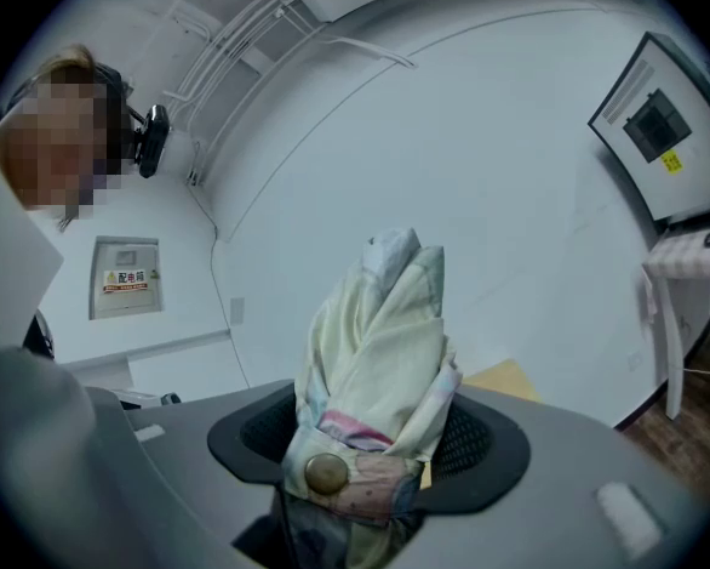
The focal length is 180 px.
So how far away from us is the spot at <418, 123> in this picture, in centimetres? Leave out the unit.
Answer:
58
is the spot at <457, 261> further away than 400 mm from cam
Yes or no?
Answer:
Yes
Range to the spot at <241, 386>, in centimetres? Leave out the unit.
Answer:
100
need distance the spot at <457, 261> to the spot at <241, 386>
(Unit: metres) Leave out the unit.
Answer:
1.39
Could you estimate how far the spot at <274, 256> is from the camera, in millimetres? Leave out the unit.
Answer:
971
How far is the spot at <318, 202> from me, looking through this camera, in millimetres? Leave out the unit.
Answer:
822
